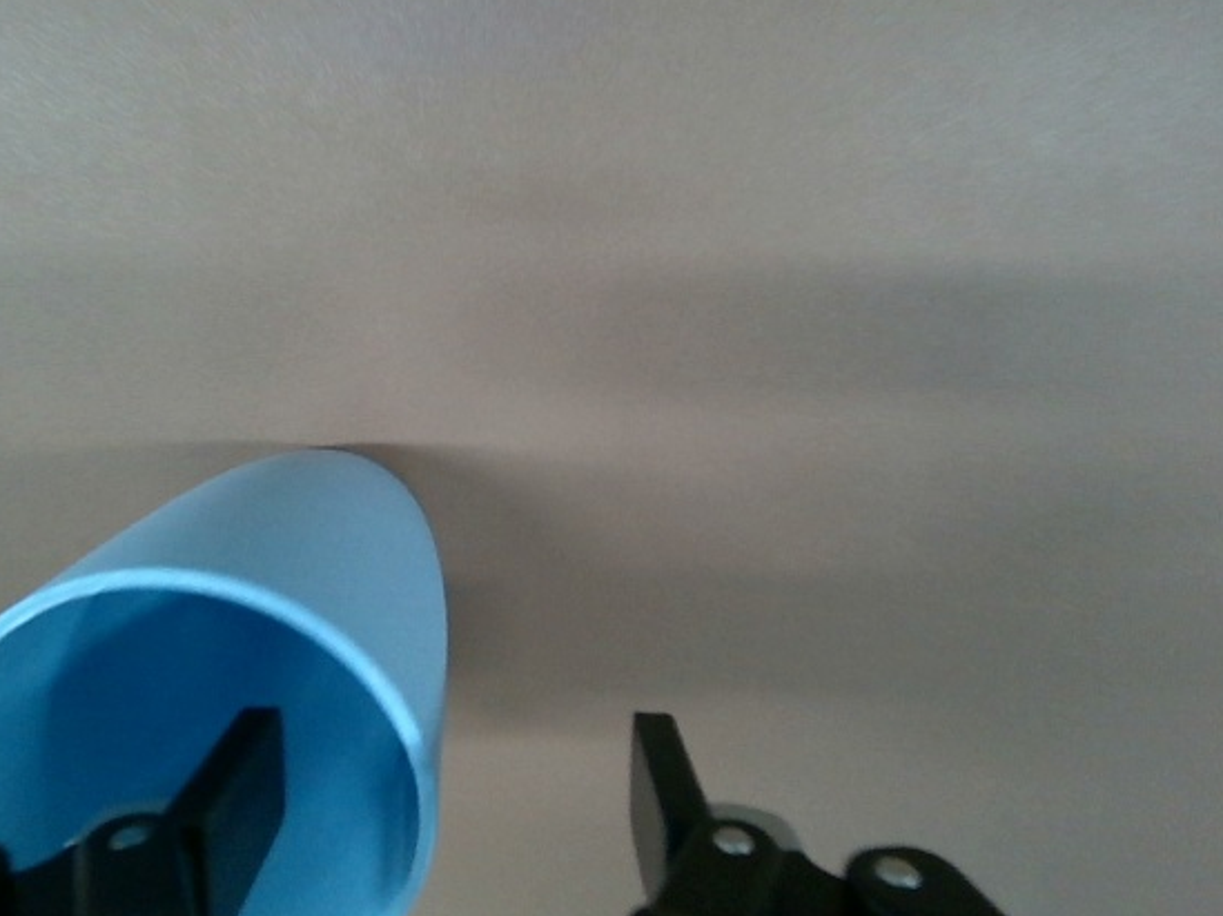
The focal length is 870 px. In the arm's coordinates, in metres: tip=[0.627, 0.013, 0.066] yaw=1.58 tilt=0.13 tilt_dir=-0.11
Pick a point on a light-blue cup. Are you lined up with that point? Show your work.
Light-blue cup: at (284, 589)
Going straight down, the gripper lands at: (481, 597)
Error right in the picture ≈ -0.022 m
Error up in the picture ≈ 0.048 m
Picture right, in the arm's axes = (cos(yaw), sin(yaw)) = (cos(1.58), sin(1.58)) = (-0.009, 1.000)
Picture up, in the arm's axes = (-sin(yaw), cos(yaw)) = (-1.000, -0.009)
Move = error right × picture right + error up × picture up = -0.022 × (-0.009, 1.000) + 0.048 × (-1.000, -0.009) = (-0.048, -0.022) m
New position = tip + move = (0.627, 0.013) + (-0.048, -0.022) = (0.579, -0.009) m
Length of the move = √((-0.048)² + (-0.022)²) = 0.053 m
Lined up (within 0.02 m)? 0.053 ≥ 0.02, so no
